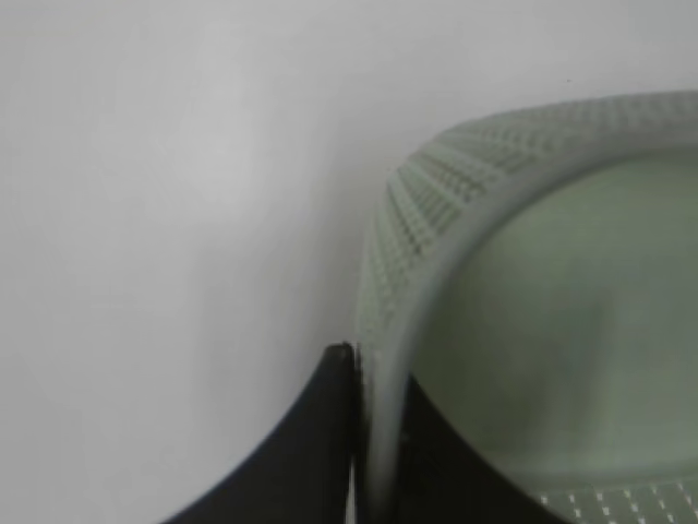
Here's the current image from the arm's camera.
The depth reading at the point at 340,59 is 0.19 metres.
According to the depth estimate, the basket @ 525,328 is 0.17 metres from the camera.
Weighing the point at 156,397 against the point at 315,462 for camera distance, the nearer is the point at 315,462.
